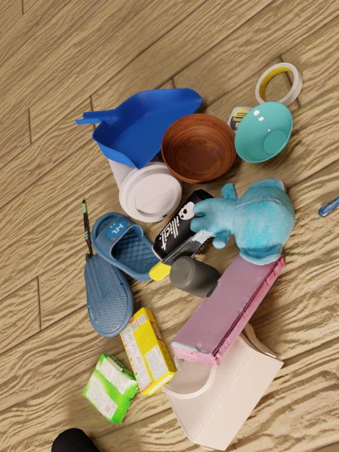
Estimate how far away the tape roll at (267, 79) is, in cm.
110.6
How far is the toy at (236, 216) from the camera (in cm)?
99.9
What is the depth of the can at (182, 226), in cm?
108.9
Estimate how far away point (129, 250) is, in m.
1.156
